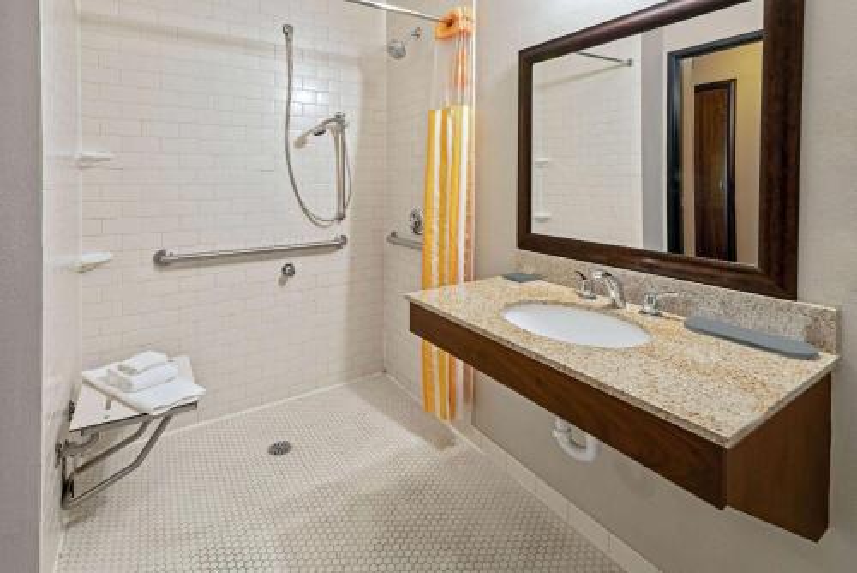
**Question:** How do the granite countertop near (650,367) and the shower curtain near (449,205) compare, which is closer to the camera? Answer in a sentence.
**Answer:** Of the granite countertop near (650,367) and the shower curtain near (449,205), the lower depth value goes to the granite countertop.

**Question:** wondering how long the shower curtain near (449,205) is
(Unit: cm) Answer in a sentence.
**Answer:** Measured end to end, the shower curtain near (449,205) is approximately 178.1 cm.

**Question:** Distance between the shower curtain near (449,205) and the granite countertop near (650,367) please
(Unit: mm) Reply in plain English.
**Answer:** Straight-line distance, the shower curtain near (449,205) to the granite countertop near (650,367): 1332 mm.

